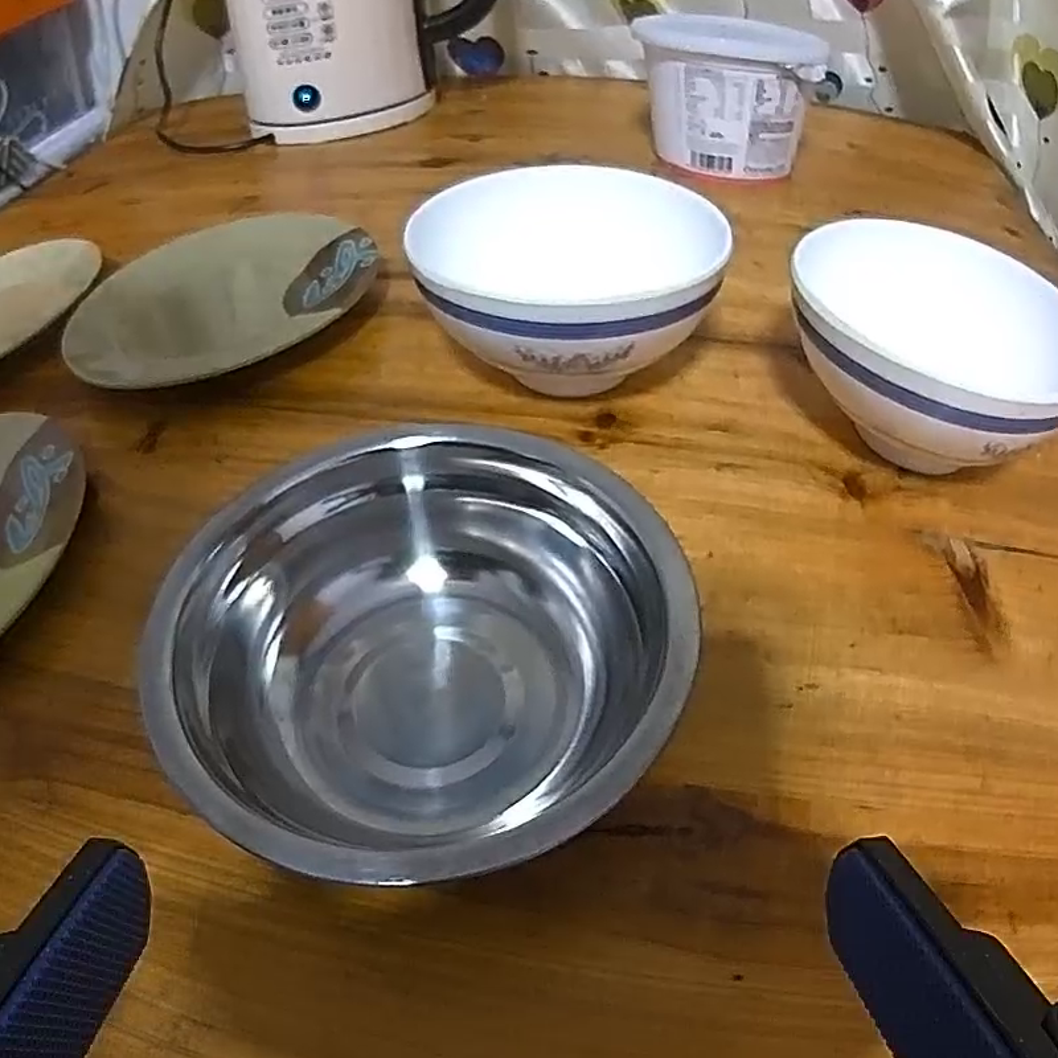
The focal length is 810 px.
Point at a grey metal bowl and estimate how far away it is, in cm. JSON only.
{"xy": [429, 646], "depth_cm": 22.0}
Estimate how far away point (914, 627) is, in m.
0.215
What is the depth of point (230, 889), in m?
0.185
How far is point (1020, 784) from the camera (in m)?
0.180
